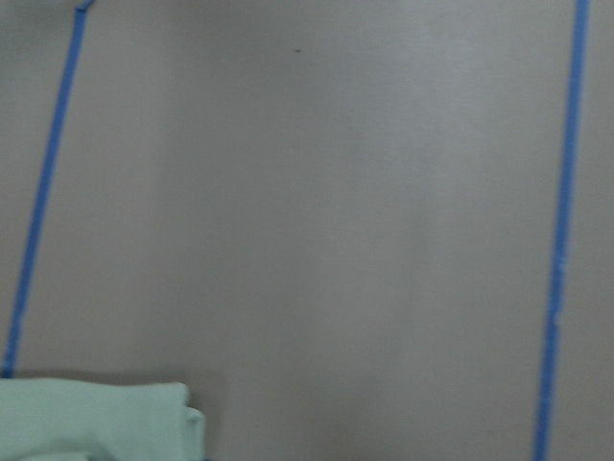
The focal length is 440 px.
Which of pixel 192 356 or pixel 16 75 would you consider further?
pixel 16 75

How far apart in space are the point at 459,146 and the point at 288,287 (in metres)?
0.17

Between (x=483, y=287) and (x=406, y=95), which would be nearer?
(x=483, y=287)

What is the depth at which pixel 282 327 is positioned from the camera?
327 millimetres

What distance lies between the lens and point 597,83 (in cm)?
33.8

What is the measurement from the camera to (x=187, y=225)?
339 mm

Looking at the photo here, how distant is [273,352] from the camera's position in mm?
323

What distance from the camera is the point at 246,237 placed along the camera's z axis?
336 mm

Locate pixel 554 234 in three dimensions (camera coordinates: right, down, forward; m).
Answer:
(0.181, 0.004, 0.326)

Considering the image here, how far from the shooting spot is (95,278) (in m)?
0.34

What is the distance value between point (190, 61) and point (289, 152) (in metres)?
0.11

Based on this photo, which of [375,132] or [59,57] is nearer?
[375,132]

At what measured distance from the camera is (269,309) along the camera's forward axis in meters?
0.33

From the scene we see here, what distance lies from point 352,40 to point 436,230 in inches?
6.47

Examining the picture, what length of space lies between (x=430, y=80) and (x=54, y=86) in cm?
30.5

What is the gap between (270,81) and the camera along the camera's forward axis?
0.35 metres

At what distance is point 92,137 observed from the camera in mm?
356

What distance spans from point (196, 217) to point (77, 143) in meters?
0.12

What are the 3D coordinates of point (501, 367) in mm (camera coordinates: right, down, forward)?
(138, 99, 316)

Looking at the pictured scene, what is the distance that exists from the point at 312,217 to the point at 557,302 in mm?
189

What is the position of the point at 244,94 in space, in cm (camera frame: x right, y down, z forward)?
(-5.1, -10.7, 35.4)
